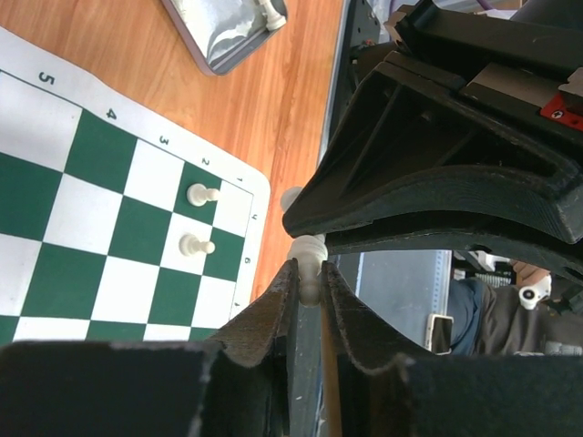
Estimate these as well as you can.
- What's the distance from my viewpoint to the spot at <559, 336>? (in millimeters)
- approx. 915 millimeters
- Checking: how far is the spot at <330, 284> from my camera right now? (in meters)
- approx. 0.114 meters
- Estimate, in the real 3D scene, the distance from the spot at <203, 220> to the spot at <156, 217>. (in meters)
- approx. 0.039 meters
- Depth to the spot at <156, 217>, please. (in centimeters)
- approx. 26.0 centimeters
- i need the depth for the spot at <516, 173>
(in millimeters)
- approx. 88 millimeters
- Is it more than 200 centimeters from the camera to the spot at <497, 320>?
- no
